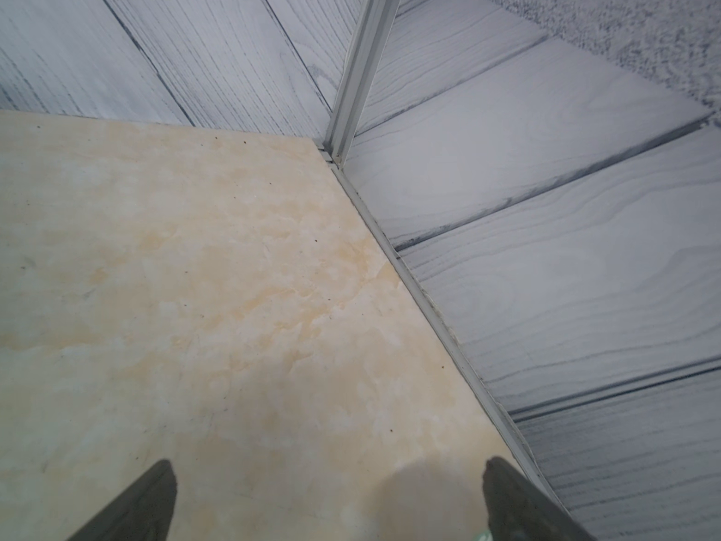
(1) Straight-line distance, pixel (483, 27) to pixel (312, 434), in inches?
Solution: 14.5in
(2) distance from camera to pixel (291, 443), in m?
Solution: 0.189m
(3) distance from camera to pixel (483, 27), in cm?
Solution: 31.6cm
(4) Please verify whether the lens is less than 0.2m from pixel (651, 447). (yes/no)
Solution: no
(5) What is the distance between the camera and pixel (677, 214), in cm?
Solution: 23.2cm
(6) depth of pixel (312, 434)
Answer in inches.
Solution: 7.8in
